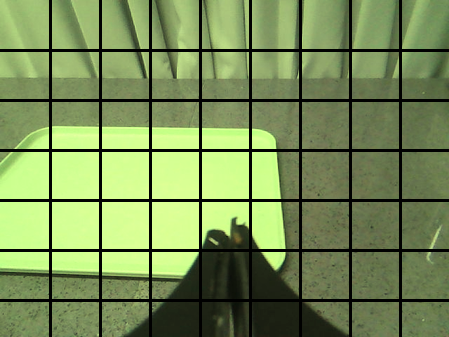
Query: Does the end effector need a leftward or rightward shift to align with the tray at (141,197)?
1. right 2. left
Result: 2
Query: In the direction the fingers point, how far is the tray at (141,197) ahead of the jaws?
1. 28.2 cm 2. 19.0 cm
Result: 1
